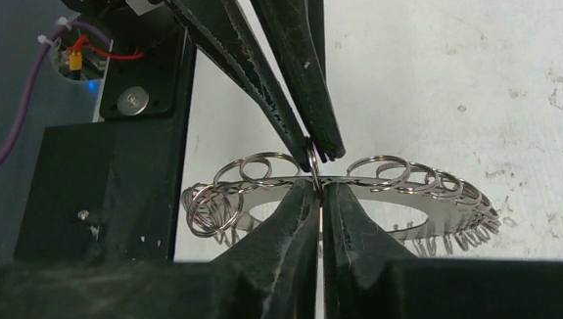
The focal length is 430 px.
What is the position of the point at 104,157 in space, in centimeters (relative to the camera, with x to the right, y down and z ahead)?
(-15.5, -0.3, 39.4)

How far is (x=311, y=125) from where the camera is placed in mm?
127

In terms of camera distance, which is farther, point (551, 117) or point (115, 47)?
point (115, 47)

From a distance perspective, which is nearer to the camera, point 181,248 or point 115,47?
point 181,248

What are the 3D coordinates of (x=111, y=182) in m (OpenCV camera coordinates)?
(-0.144, 0.019, 0.383)

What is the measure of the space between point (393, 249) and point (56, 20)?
49.7 cm

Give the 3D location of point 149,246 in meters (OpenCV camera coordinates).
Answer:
(-0.104, 0.069, 0.355)

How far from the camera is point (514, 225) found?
0.30 meters

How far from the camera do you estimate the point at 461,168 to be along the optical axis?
32.4cm

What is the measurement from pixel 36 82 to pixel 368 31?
33.2 cm

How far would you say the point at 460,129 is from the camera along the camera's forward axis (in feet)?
1.10

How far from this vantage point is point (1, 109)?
1.452 ft

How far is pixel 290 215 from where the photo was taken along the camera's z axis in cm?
10.9

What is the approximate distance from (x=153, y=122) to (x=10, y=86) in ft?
0.56

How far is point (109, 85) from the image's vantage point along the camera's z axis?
41.9 cm

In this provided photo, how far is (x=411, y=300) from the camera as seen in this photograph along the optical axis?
0.108 ft

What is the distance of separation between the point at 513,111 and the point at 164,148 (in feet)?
0.99

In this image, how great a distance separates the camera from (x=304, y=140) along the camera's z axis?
13.0 centimetres

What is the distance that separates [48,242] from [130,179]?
8.1cm

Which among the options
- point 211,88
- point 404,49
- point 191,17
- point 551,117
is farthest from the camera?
point 211,88

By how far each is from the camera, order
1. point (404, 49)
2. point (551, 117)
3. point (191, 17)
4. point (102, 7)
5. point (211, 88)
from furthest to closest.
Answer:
point (211, 88) → point (404, 49) → point (102, 7) → point (551, 117) → point (191, 17)

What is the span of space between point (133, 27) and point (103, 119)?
0.09 meters

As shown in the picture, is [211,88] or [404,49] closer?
[404,49]
